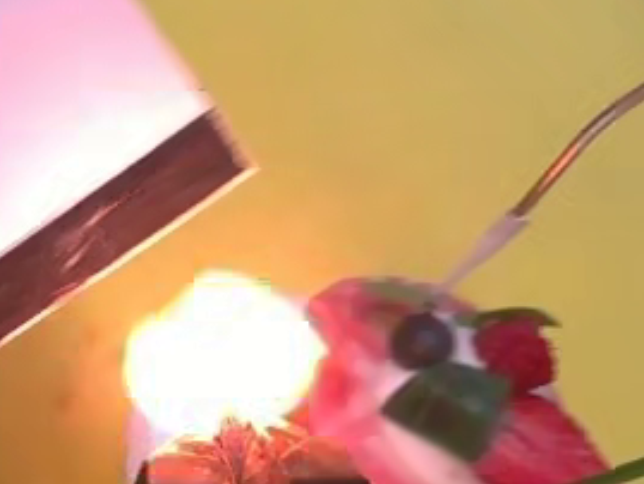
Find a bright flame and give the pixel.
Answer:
[221, 355]

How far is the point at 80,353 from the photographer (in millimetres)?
269

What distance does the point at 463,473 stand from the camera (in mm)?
175

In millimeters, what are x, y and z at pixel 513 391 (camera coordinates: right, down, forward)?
(35, 29, 183)

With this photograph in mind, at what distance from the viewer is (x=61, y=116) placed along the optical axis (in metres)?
0.139

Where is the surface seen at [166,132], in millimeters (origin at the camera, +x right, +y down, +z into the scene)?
(-23, -16, 140)

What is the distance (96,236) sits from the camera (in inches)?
5.32

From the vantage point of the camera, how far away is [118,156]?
0.454 ft

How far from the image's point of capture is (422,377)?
0.587ft

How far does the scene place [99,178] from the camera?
13.7cm

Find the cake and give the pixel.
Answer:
(458, 413)

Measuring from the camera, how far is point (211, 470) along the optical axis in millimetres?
83
